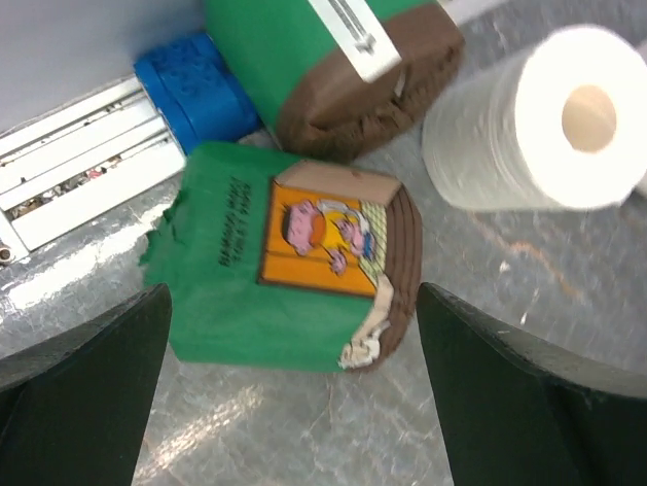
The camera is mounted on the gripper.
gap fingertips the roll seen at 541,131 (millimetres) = 180
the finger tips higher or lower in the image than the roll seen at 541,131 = lower
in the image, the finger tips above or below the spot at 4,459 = above
